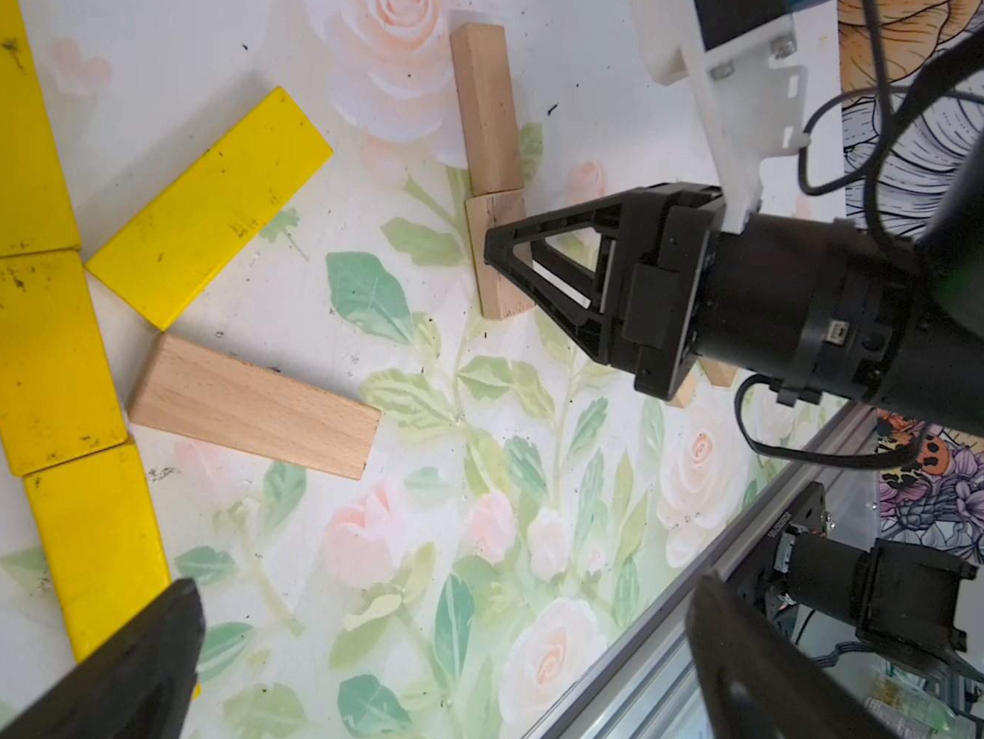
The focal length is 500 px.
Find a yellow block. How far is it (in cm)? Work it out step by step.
Pixel: (179, 241)
Endpoints: (122, 298), (309, 122)
Apparent size = √((309 - 122)² + (298 - 122)²) = 257 px
True size ≈ 8.8 cm
Depth = focal length × true size / apparent size = 500 × 8.8 / 257 = 17.1 cm
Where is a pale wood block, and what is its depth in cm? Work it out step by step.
Pixel: (203, 395)
Endpoints: (142, 376), (370, 452)
Apparent size = √((370 - 142)² + (452 - 376)²) = 240 px
True size ≈ 8.8 cm
Depth = focal length × true size / apparent size = 500 × 8.8 / 240 = 18.3 cm
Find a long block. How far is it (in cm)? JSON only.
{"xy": [36, 339], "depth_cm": 14.7}
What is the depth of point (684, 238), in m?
0.172
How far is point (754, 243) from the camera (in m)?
0.181
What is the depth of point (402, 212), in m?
0.233
